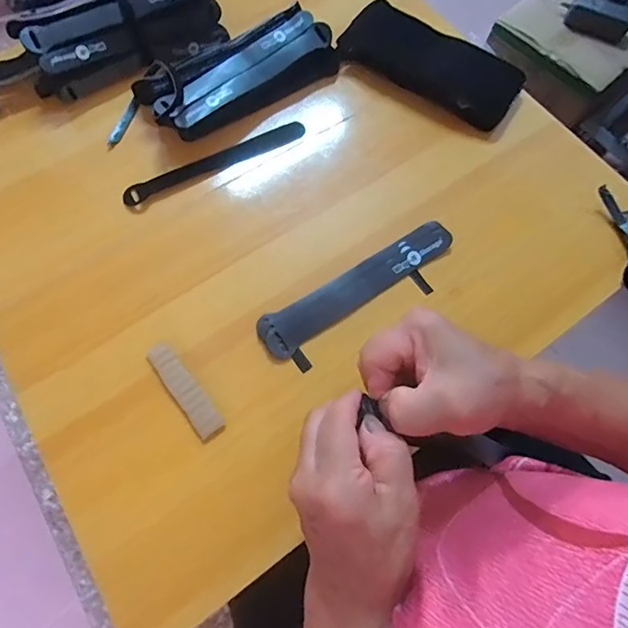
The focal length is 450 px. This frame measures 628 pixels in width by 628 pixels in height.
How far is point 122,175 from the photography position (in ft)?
1.398

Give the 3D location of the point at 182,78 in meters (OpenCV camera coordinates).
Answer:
(-0.133, -0.237, 0.423)

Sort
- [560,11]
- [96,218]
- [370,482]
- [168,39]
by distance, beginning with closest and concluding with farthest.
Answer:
[370,482] → [96,218] → [168,39] → [560,11]

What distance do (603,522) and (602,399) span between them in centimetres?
8.3

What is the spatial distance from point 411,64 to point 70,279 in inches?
16.63

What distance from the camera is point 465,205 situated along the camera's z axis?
452mm

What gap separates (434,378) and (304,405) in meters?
0.146

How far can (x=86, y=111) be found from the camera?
44.9cm

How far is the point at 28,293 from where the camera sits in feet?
1.226

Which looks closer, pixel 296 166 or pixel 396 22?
pixel 296 166

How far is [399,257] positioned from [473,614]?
0.271 metres

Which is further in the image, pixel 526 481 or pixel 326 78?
pixel 326 78

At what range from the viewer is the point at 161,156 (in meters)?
0.434

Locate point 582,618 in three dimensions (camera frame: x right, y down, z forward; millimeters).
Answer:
(112, 126, 210)

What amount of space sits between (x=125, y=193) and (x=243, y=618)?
416mm

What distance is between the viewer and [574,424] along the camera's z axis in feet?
0.960

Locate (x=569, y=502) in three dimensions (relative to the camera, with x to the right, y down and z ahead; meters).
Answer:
(0.129, 0.094, 0.248)

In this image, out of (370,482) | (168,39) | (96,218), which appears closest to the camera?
(370,482)

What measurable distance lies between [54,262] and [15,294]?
0.136 ft

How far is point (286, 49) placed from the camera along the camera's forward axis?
0.443m

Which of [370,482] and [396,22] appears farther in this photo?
[396,22]

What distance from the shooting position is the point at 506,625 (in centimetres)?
22.0

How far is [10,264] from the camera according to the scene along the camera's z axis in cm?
37.9
